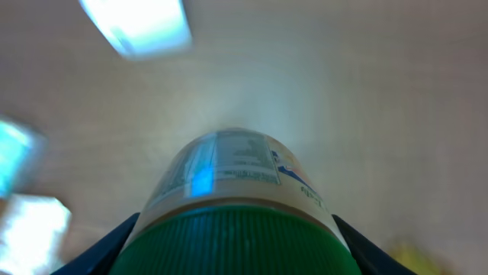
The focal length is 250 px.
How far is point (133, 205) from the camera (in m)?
0.30
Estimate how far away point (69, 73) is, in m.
0.31
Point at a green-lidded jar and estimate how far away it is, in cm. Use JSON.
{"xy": [236, 218], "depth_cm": 6.0}
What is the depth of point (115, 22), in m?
0.25
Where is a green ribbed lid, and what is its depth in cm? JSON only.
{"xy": [224, 240], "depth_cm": 5.5}
